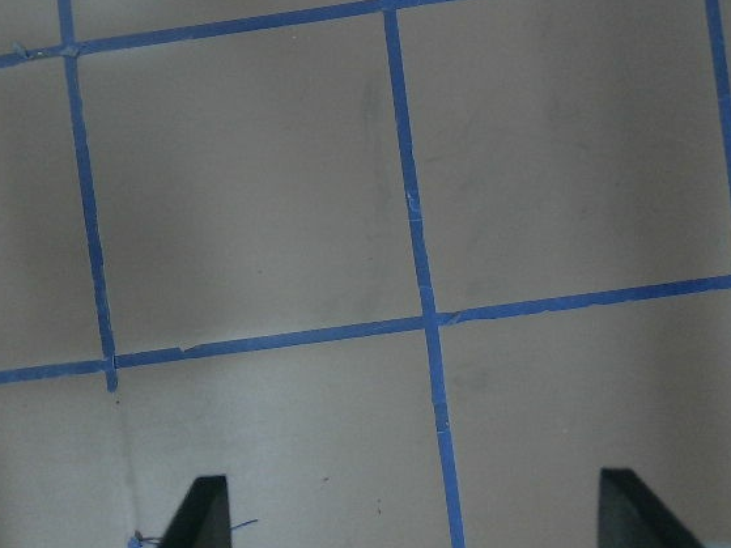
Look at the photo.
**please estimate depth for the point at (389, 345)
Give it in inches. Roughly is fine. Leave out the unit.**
18

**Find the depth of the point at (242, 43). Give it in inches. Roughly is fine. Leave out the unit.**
18

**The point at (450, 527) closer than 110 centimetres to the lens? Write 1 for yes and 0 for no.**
1

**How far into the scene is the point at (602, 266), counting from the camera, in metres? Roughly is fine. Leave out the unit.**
0.46

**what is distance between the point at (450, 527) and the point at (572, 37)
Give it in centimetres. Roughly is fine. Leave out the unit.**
38

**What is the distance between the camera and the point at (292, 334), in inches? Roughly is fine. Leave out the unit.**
18

